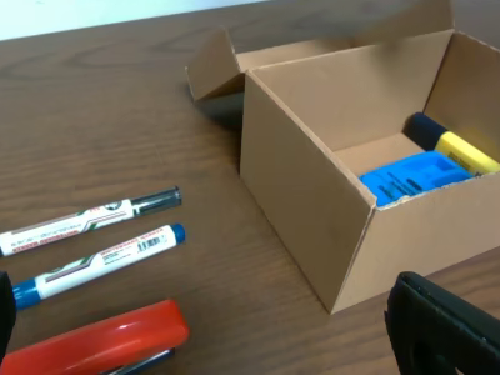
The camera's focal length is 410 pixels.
In the camera's image, would moving the yellow highlighter at (429,135) straight to the right head it toward the blue-capped marker at (158,241)? -> No.
After mirroring the image horizontally, which of the two has the larger x coordinate, the yellow highlighter at (429,135) or the blue-capped marker at (158,241)? -> The blue-capped marker.
Sliding a ruler held flat across the picture from its top edge downward, which of the blue-capped marker at (158,241) or the yellow highlighter at (429,135) does the ruler reach first? -> The yellow highlighter.
